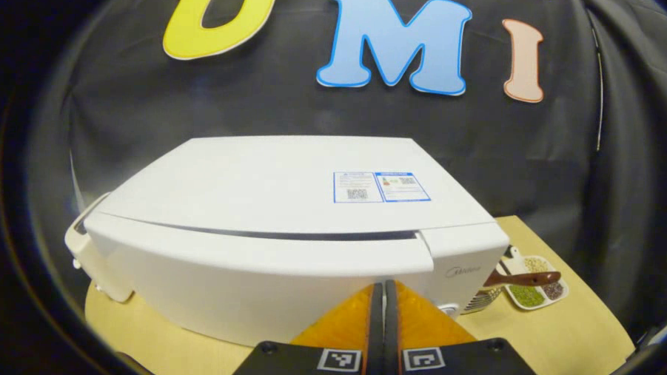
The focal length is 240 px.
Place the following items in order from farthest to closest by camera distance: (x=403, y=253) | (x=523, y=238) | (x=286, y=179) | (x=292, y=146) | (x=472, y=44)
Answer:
(x=523, y=238) → (x=472, y=44) → (x=292, y=146) → (x=286, y=179) → (x=403, y=253)

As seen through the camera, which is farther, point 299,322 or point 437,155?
point 437,155

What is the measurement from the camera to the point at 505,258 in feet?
1.351

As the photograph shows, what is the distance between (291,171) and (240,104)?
0.319m

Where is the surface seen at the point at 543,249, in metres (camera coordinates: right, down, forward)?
(0.534, 0.201, 0.418)

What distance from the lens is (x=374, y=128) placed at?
0.516m

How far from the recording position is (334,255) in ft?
0.491

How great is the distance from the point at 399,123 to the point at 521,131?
0.381 m

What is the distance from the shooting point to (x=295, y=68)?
1.459 ft

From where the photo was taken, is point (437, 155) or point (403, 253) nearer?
point (403, 253)

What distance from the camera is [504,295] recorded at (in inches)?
13.36

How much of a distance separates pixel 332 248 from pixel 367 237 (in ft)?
0.098

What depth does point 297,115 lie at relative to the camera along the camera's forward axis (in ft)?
1.624

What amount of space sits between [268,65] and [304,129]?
0.607 ft

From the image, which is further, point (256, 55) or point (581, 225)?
point (581, 225)

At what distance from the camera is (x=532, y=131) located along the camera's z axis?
495mm

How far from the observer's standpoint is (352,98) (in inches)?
19.03

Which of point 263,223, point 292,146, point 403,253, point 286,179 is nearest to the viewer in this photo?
point 403,253

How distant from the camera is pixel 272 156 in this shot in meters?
0.306

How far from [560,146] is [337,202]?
0.780 m

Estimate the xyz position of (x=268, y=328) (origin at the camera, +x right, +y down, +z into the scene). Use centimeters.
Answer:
(-7.5, 16.2, 19.5)

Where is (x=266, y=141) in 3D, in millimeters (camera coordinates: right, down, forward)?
(-110, -82, 368)

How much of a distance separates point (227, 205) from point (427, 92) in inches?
19.33
